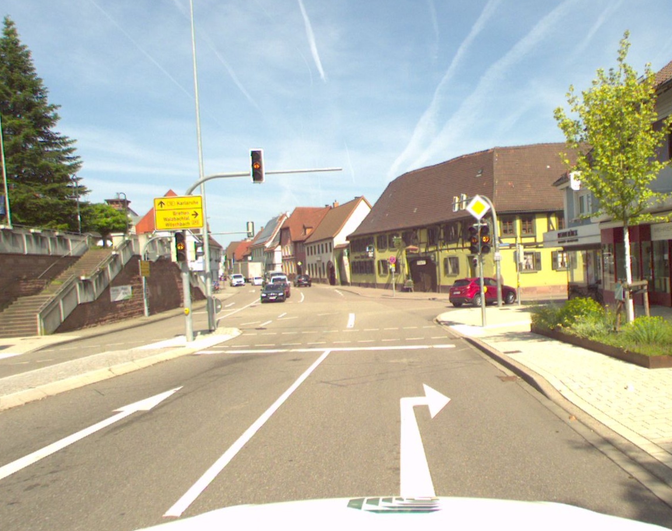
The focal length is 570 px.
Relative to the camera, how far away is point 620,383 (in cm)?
720

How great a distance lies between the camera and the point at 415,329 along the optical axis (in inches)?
749

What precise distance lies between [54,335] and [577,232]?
2354cm

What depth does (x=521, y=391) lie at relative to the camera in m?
7.50

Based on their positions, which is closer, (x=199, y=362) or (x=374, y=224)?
(x=199, y=362)

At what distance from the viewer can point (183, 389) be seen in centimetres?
913

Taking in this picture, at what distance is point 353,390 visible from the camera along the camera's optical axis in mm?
8170

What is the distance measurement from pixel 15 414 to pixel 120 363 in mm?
4261

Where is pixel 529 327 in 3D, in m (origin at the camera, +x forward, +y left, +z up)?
(14.75, -5.25, -1.65)

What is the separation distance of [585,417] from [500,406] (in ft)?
3.42

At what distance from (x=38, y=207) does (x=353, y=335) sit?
2927 centimetres

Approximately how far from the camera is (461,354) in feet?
39.1

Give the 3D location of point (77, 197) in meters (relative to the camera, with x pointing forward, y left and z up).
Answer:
(39.65, 17.01, 4.46)

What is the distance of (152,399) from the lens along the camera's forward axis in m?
8.41

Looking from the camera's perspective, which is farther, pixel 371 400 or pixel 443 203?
pixel 443 203

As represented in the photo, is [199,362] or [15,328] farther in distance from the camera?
[15,328]

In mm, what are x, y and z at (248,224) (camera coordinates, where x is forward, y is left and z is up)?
(38404, 5590, 2695)

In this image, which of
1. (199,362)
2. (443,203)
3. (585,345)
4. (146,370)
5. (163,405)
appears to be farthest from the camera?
(443,203)

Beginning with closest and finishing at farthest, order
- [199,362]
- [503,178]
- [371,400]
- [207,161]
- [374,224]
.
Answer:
[371,400] < [199,362] < [207,161] < [503,178] < [374,224]

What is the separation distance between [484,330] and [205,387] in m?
9.98

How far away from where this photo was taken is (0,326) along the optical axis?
2577 cm

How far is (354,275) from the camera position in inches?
2670

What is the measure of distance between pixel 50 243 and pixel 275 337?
1921cm
